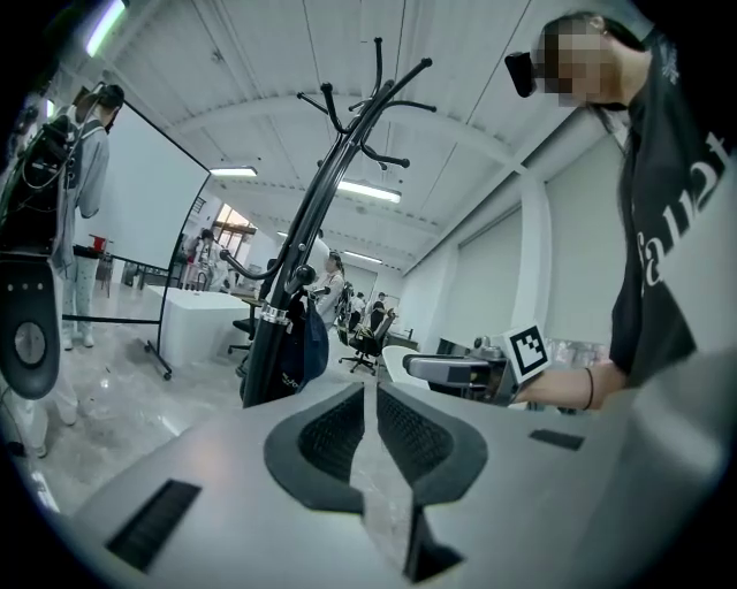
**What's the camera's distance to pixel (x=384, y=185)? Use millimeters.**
2464 mm

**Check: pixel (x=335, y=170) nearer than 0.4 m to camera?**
Yep

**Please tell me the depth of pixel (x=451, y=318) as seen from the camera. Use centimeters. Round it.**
254 cm

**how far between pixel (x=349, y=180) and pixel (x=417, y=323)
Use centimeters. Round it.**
280 cm

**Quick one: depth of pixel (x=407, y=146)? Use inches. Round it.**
65 in

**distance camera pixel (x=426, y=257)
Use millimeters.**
4026 mm

